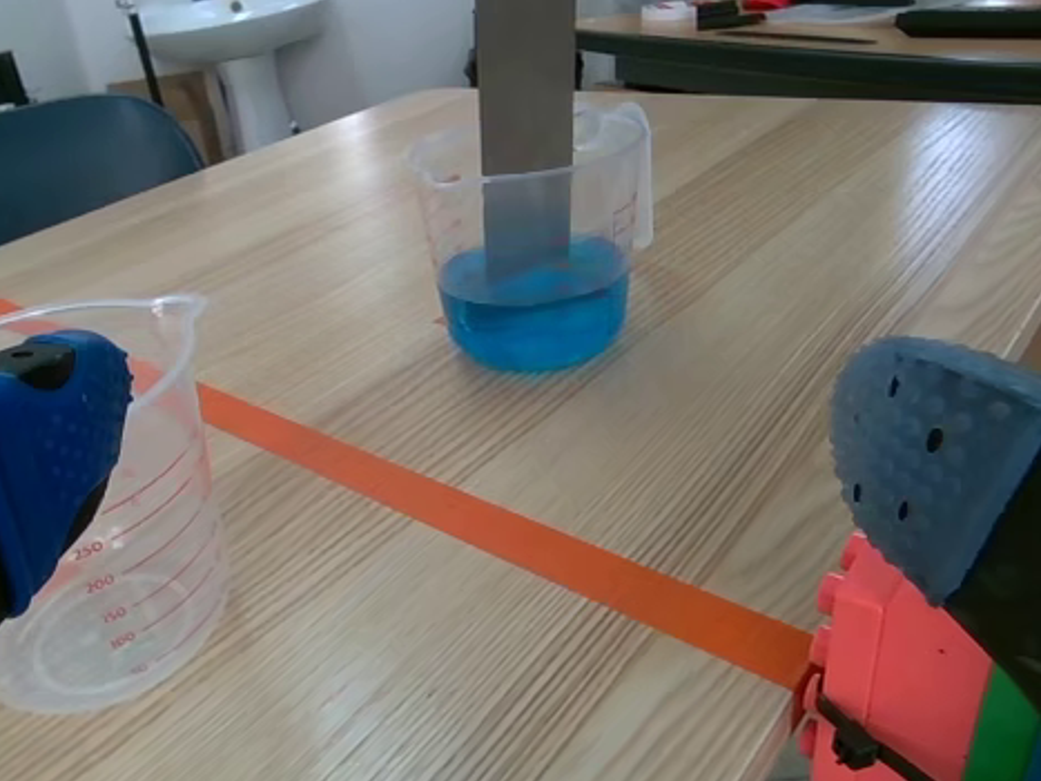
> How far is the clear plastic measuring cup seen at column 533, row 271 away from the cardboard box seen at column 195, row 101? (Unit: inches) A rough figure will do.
Approx. 97 inches.
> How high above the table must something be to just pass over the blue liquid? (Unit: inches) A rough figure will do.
Approx. 2 inches.
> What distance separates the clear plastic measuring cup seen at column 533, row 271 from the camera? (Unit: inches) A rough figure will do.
Approx. 13 inches.
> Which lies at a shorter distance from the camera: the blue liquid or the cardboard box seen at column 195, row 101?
The blue liquid.
